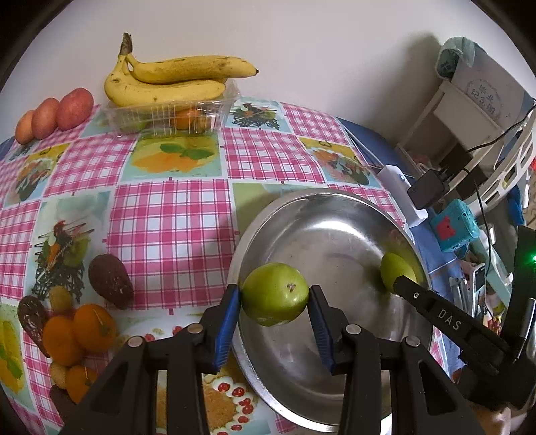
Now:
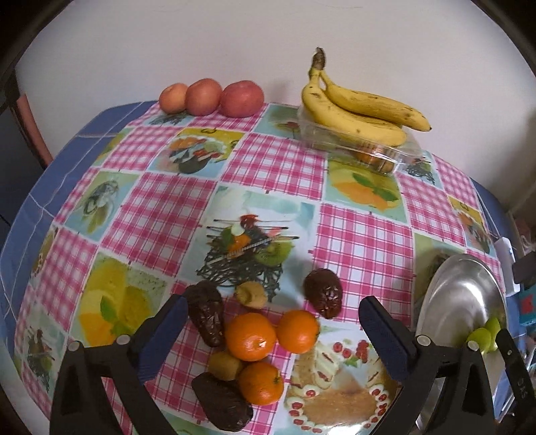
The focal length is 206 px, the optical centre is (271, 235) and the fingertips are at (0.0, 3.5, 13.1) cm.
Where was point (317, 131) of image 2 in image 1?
[117, 115]
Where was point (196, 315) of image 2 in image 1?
[27, 328]
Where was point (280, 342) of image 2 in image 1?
[79, 341]
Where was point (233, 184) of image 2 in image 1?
[51, 197]
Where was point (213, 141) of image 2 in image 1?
[45, 160]
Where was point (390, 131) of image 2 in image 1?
[197, 86]
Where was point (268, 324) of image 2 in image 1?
[66, 325]
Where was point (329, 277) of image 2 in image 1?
[103, 263]
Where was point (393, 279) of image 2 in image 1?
[204, 245]
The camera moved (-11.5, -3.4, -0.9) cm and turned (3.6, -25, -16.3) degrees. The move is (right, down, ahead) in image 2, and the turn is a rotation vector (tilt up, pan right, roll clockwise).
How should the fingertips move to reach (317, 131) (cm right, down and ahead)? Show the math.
In image 1: (117, 115)
Lens distortion: too large to triangulate
Depth by eye ≈ 24.1 cm
Right of the camera ≈ 6.1 cm
Down from the camera ≈ -13.6 cm
From the fingertips = (right, down, depth) - fingertips = (6.1, -13.6, 24.1) - (0.0, 3.5, 13.1) = (6.1, -17.1, 11.0) cm
Between the fingers? no
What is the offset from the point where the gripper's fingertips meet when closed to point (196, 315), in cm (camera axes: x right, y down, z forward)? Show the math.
In image 1: (27, 328)
Lens distortion: significant, but it mostly cancels in the depth
Without the rotation = (27, 328) rotated by (-3.6, 25, 16.3) degrees = (162, 271)
Shift in y = 271 - 315 = -44 px
Pixels from centre = 271 - 235 = 36 px
Depth = (focal length × move down - pixels from centre × move ahead) / shift = (206 × (-3.4) - 36 × (-0.9)) / (-44) = (-700.4 - (-32.4)) / (-44) = -668 / (-44) = 15.2 cm
Right of the camera ≈ -6.2 cm
Down from the camera ≈ 6.6 cm
From the fingertips = (right, down, depth) - fingertips = (-6.2, 6.6, 15.2) - (0.0, 3.5, 13.1) = (-6.2, 3.1, 2.1) cm
Between the fingers? no
